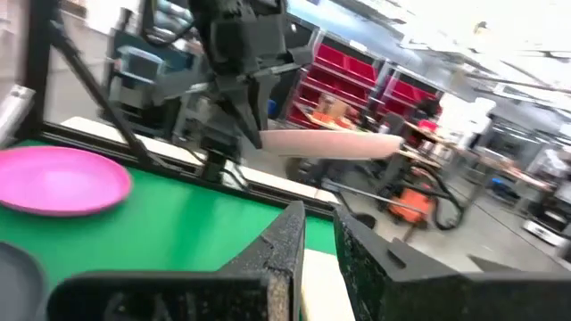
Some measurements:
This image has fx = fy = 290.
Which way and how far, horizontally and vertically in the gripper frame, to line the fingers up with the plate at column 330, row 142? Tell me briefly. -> Move 1.3 in to the right and 1.1 in down.
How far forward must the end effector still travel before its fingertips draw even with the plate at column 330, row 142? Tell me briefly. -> Around 7.3 in to go.
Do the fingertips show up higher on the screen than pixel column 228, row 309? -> Yes.
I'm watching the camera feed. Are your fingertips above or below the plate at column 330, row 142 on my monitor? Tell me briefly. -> In the photo, the fingertips are below the plate at column 330, row 142.
